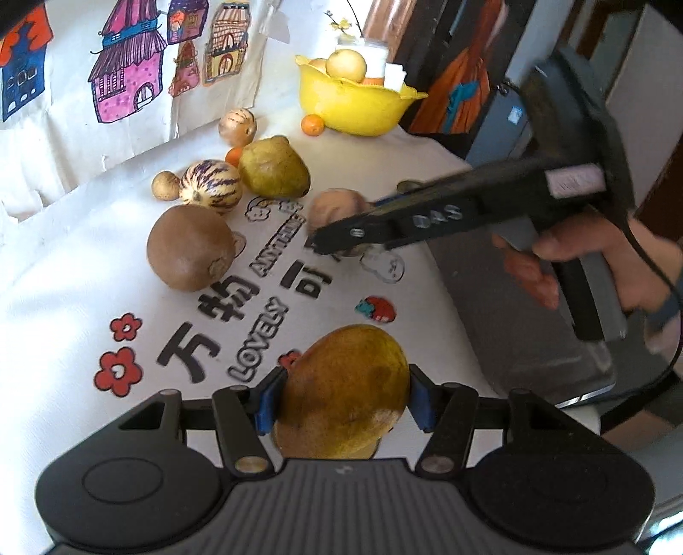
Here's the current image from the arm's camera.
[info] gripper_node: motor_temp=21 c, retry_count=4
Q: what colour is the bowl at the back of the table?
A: the bowl is yellow.
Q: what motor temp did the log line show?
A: 21 c
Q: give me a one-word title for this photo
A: fruit
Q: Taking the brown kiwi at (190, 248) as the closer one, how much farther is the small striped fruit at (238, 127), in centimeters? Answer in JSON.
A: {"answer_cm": 14.9}
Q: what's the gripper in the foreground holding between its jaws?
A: a big oval fruit
